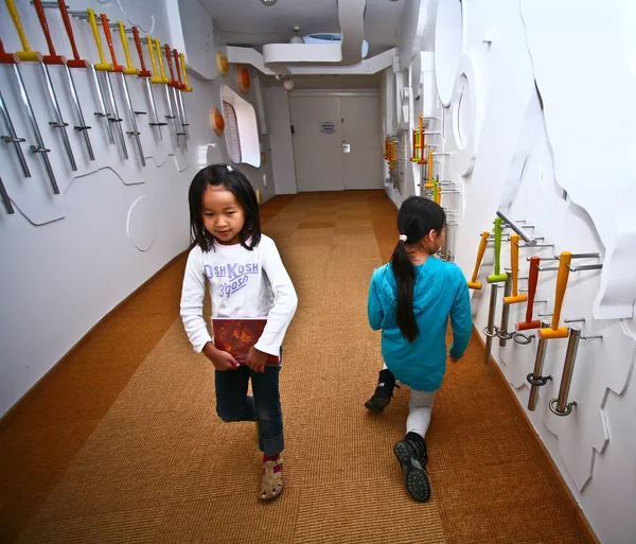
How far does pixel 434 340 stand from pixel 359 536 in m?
0.60

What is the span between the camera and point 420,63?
2.81 meters

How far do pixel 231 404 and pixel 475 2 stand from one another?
6.35ft

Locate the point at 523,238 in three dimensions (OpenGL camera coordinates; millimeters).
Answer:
(609, 101, -1054)

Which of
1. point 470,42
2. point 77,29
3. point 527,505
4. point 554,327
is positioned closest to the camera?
point 554,327

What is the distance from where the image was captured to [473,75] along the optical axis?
1563 mm

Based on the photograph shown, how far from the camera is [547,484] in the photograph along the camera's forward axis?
1.12 m

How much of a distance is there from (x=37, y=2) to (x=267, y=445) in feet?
7.55

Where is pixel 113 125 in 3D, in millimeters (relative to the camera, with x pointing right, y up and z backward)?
(-1412, 1013, -2455)

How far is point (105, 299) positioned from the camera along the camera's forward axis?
2.35 m

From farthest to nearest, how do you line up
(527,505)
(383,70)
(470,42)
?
(383,70) > (470,42) > (527,505)

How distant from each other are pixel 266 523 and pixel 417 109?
10.8ft

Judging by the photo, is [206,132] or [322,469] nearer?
[322,469]

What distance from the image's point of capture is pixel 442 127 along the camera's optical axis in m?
2.31

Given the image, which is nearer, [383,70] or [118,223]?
[118,223]

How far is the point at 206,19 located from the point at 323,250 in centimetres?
296

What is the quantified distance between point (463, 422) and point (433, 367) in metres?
0.39

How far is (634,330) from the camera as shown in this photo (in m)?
0.76

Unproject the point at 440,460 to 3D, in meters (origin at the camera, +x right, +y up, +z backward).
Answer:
(0.42, -0.65, -1.22)

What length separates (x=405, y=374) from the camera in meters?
1.18

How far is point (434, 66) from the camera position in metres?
2.52

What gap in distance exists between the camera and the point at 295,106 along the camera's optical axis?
741cm

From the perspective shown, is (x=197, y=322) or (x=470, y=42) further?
(x=470, y=42)
